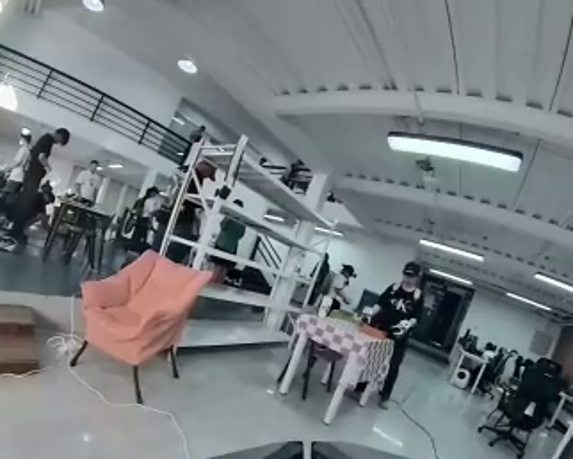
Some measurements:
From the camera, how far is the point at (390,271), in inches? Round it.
188 in
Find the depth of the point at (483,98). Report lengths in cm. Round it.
182 cm
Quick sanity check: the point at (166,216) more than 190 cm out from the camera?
Yes
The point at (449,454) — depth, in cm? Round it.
155 cm
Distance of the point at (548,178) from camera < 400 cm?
Yes
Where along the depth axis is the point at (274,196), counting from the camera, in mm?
3220 mm
